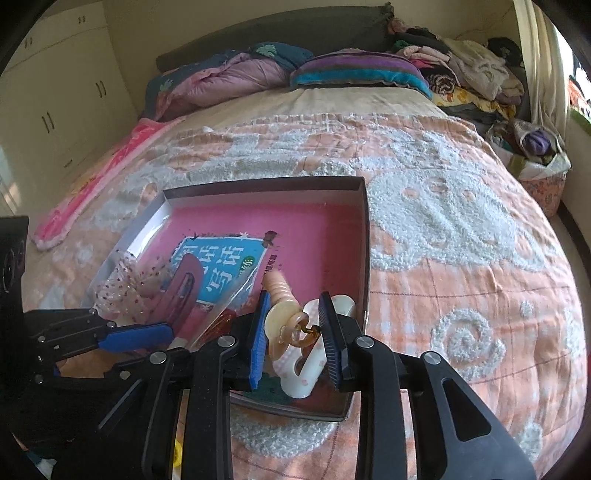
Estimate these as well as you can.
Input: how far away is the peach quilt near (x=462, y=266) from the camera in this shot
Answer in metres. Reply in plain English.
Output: The camera depth at the peach quilt near (x=462, y=266) is 0.175 meters.
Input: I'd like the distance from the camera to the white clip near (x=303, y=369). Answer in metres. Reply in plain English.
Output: The white clip near (x=303, y=369) is at a depth of 0.123 meters.
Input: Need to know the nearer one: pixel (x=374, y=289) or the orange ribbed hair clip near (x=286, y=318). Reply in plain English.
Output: Looking at pixel (x=374, y=289) and the orange ribbed hair clip near (x=286, y=318), the camera sits closer to the orange ribbed hair clip near (x=286, y=318).
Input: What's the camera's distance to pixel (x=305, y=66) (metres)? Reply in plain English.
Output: The camera depth at pixel (x=305, y=66) is 0.809 meters.
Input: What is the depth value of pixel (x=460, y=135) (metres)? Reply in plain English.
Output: The range from the camera to pixel (x=460, y=135) is 0.357 meters.
